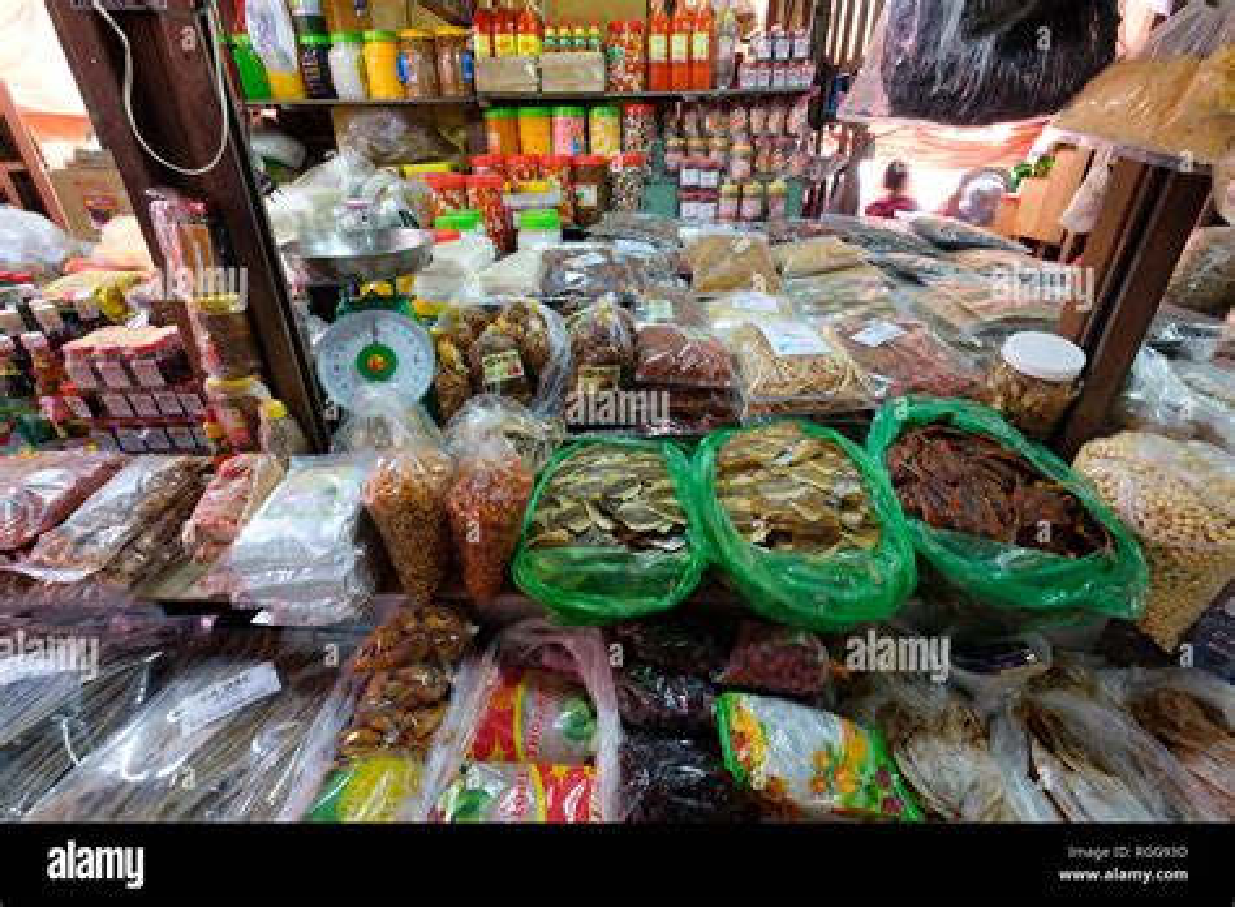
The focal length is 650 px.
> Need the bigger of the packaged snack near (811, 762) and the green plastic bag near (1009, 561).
The green plastic bag.
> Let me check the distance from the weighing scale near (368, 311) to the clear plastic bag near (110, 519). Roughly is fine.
About 47cm apart.
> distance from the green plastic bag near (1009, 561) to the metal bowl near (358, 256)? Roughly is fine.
Close to 103cm.
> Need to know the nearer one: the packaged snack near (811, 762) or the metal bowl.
The nearer one is the packaged snack.
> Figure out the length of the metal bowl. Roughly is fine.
That's around 23cm.
